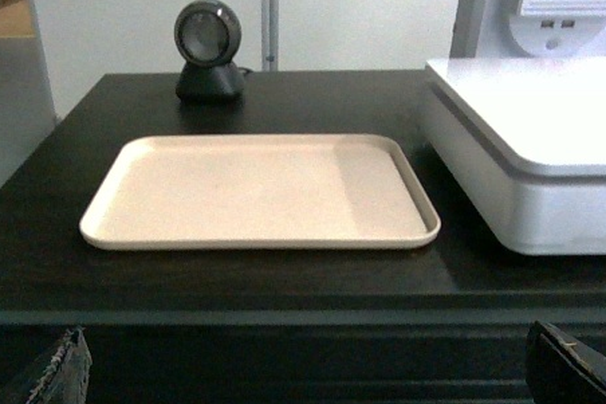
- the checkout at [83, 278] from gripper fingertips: 34.8 centimeters
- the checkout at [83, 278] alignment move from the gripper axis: left by 14.1 centimeters, down by 17.8 centimeters
